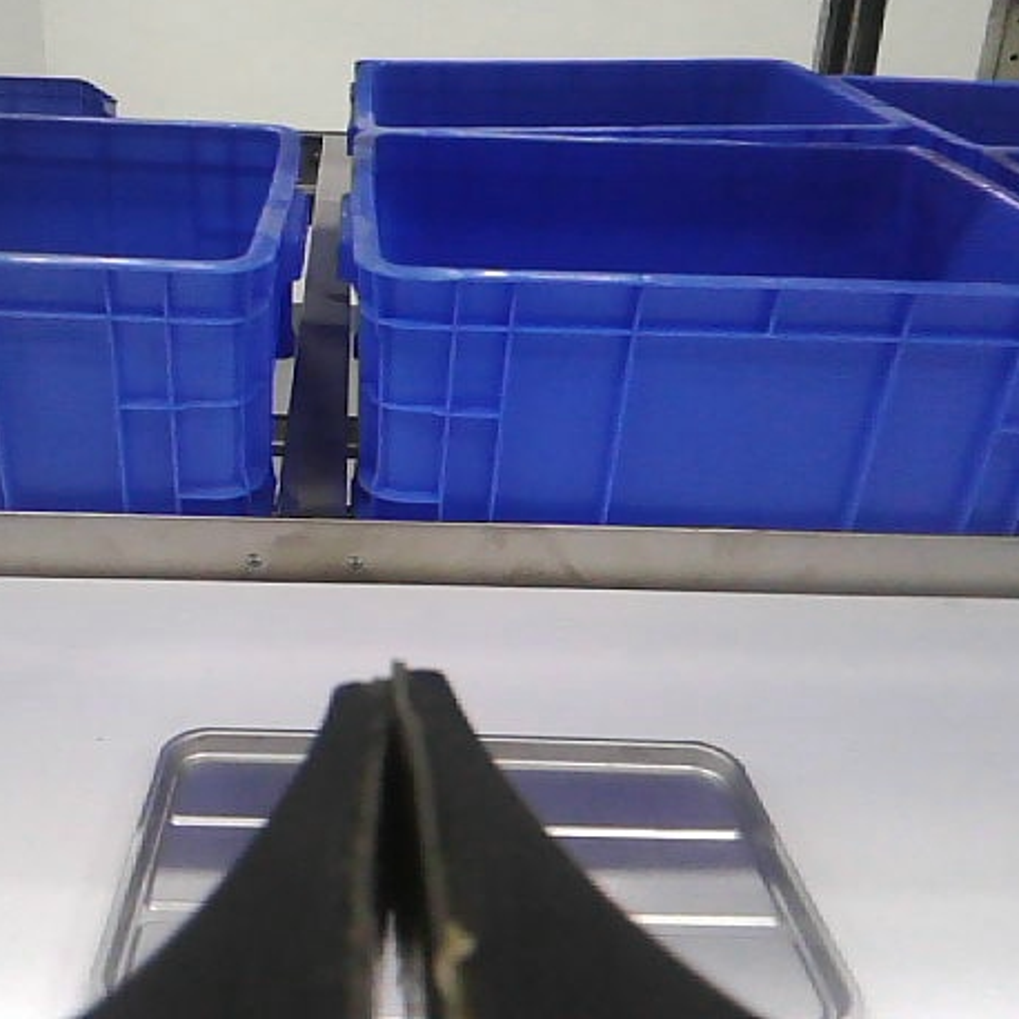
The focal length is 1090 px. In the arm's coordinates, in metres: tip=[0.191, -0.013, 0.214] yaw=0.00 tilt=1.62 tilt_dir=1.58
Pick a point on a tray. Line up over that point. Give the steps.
Tray: pixel (661, 819)
Where the gripper would land: below the picture
Gap right in the picture: about 0.112 m
Gap up in the picture: about 0.262 m
Picture right, in the arm's axes = (cos(yaw), sin(yaw)) = (cos(0.00), sin(0.00)) = (1.000, 0.000)
Picture up, in the arm's axes = (-sin(yaw), cos(yaw)) = (0.000, 1.000)
Move = gap right * picture right + gap up * picture up = 0.112 * (1.000, 0.000) + 0.262 * (0.000, 1.000) = (0.112, 0.262) m
Goal = tip + move = (0.191, -0.013) + (0.112, 0.262) = (0.303, 0.249) m
Distance to move = sqrt(0.112^2 + 0.262^2) = 0.285 m
Already lined up (within 0.02 m)? 0.285 >= 0.02, so no
